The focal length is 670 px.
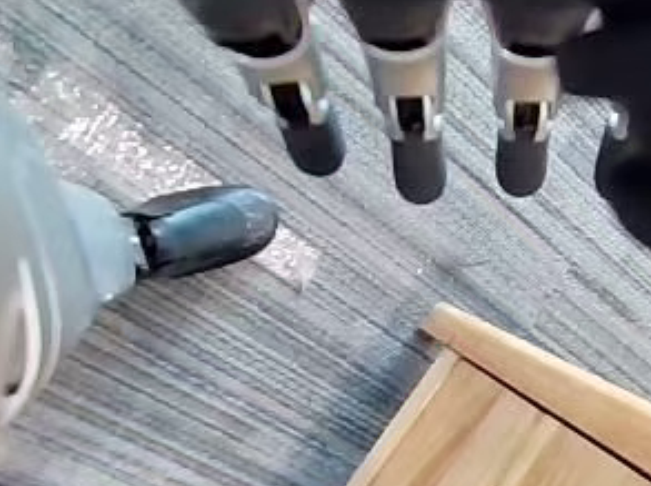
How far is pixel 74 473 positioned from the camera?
0.618 m

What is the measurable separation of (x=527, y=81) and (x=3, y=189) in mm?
148

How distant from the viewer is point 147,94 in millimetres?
593

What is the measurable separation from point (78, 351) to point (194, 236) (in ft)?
0.500

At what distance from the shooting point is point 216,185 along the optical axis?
607 mm

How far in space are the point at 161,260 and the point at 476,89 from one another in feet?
1.061

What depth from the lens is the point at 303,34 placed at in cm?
13.4

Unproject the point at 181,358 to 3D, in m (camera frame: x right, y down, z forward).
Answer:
(-0.119, 0.101, 0.621)

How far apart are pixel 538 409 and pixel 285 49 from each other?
1.124 ft

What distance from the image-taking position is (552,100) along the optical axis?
14.8cm

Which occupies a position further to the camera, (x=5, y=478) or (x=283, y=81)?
(x=5, y=478)

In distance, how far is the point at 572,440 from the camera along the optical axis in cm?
36.8

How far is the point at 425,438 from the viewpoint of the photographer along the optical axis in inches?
20.43

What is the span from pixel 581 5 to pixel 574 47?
0.023 meters

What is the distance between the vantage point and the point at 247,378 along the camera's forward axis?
63.1 centimetres

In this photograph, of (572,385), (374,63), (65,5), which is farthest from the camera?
(65,5)

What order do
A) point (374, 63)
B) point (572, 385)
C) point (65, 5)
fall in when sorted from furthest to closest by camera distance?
point (65, 5) > point (572, 385) > point (374, 63)

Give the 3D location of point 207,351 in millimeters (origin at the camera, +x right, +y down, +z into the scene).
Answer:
(-98, 96, 624)

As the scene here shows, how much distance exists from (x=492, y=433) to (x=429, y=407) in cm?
10.4

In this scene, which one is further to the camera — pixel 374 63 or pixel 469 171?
pixel 469 171

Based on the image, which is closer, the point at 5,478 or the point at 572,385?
the point at 572,385

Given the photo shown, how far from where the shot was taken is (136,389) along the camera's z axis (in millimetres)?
618

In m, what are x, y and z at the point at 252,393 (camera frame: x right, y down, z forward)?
(-0.063, 0.137, 0.634)
